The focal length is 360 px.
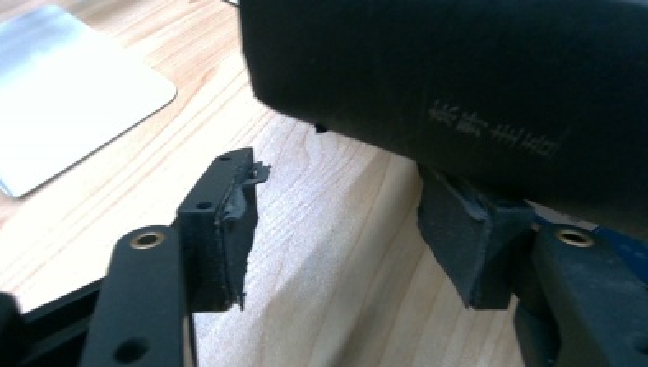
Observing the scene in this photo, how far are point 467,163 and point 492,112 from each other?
0.014 metres

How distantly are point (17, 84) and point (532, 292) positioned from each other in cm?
23.6

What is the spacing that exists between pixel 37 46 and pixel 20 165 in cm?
9.1

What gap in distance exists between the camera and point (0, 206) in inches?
5.37

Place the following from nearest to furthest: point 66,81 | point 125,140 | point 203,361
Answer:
point 203,361, point 125,140, point 66,81

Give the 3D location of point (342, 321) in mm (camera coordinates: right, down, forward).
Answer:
(6, 45, 115)

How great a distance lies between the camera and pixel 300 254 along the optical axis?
0.128 m

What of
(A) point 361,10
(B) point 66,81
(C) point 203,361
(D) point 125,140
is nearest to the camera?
(A) point 361,10

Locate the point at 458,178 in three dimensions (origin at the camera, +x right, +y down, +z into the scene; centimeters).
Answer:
(3.1, -0.1, 8.4)

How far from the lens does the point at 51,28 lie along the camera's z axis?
0.676ft

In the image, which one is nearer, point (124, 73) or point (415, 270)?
point (415, 270)

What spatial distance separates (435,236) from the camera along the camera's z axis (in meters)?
0.092

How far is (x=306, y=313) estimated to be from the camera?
116 mm

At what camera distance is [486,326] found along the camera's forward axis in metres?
0.115

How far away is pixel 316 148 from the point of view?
0.157 metres

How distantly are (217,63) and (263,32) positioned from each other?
0.438ft

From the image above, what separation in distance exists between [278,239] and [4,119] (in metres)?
0.147

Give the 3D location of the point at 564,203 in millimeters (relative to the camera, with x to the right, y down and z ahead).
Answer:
(47, 4, 70)

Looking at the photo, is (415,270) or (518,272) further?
(415,270)

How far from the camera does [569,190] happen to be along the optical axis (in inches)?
2.64

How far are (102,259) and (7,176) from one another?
0.208 feet

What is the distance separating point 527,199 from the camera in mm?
74
